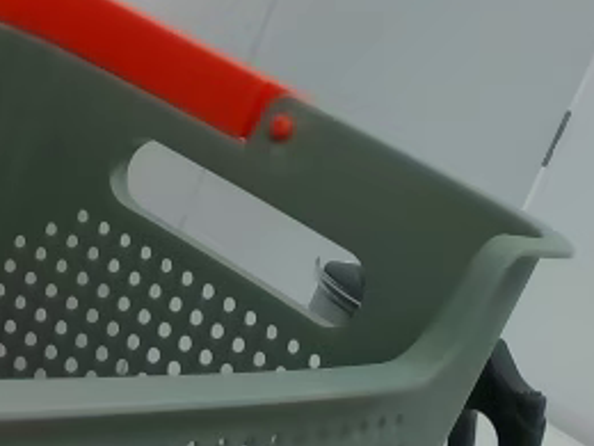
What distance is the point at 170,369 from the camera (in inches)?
19.11

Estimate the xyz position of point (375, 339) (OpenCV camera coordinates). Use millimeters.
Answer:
(25, 37, 440)

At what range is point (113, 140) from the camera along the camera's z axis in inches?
19.72

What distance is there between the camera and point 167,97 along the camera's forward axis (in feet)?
1.611

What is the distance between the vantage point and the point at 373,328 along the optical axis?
0.441m

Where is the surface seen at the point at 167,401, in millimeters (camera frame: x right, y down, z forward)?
(-23, 32, 247)

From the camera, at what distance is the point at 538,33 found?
0.904 metres

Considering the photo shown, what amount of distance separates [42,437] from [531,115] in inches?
29.61

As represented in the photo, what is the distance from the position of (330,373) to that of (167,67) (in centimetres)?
21.4

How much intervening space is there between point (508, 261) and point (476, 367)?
0.050m

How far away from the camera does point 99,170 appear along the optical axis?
1.655 feet

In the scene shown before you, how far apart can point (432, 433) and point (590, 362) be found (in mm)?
645

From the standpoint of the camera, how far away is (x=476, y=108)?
0.880 metres

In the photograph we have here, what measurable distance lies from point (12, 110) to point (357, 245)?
0.148 m

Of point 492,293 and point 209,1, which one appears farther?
point 209,1

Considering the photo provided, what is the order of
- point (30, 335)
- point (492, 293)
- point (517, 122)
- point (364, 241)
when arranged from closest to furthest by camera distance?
1. point (492, 293)
2. point (364, 241)
3. point (30, 335)
4. point (517, 122)

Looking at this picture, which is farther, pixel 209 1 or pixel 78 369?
pixel 209 1

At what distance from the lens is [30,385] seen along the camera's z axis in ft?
0.742

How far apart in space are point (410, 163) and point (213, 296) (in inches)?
3.45

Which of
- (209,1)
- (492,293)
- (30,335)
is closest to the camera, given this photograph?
(492,293)

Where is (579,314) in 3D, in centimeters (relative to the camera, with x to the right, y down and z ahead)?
(20.5, 6.6, 100.5)

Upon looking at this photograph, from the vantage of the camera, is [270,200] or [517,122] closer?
[270,200]

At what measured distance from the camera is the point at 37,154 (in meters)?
0.514
